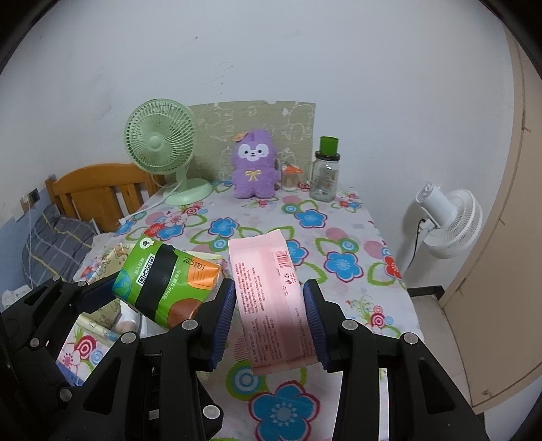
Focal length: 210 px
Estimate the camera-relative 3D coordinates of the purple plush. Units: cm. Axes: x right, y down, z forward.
(-4.1, -15.8, 58.1)
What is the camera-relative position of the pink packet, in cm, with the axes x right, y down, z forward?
(0.0, 3.7, 11.6)
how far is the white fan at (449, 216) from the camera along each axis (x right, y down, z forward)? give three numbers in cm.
(62.8, -5.5, 52.7)
